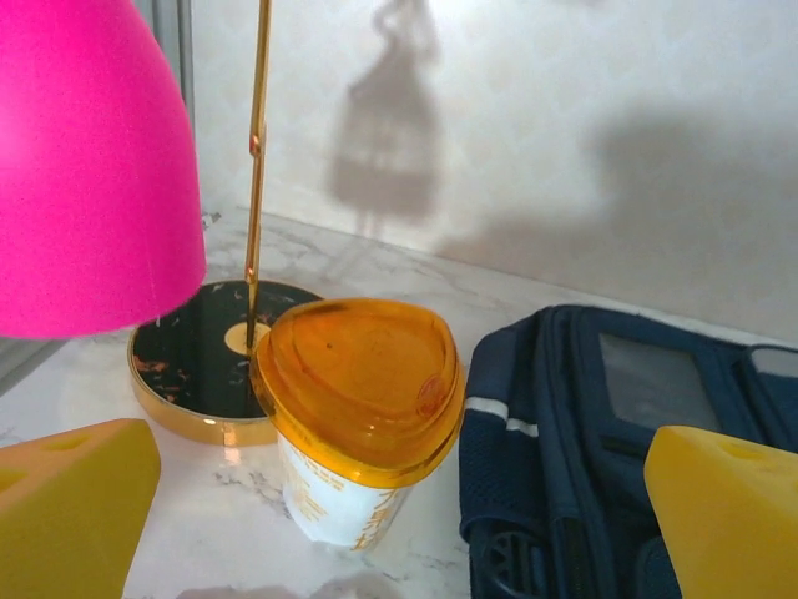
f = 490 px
**Question:** If the camera pans right, will the gold stand at pixel (x=198, y=362) drift toward the middle of the frame?
A. no
B. yes
**Answer:** A. no

**Question:** Should a planner that only sees the right half of the picture be able to grasp the gold stand at pixel (x=198, y=362)?
A. no
B. yes
**Answer:** A. no

